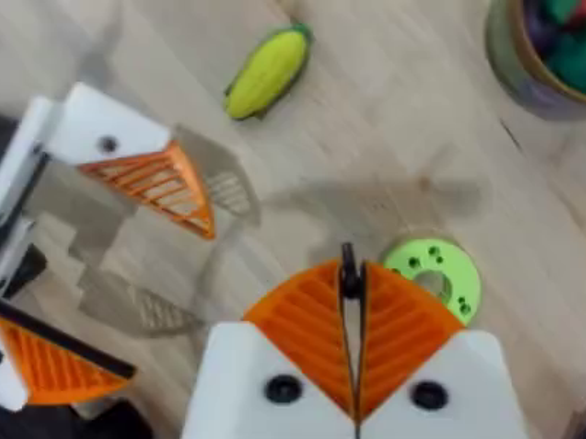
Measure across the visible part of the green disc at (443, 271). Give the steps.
Physical size ≈ 8.5 cm
Edge pixels: (401, 241), (480, 298)
Size in the image = √((480 − 401)² + (298 − 241)²) = 97 px
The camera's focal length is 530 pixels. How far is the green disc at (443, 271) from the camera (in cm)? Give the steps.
Distance from the camera = focal length × physical size ÷ size in the image = 530 × 8.5 ÷ 97 = 46.4 cm
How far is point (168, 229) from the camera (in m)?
0.455
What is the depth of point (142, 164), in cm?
28.1
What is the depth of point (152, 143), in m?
0.276
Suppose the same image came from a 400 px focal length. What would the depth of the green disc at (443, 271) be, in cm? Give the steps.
Distance from the camera = focal length × physical size ÷ size in the image = 400 × 8.5 ÷ 97 = 35.1 cm
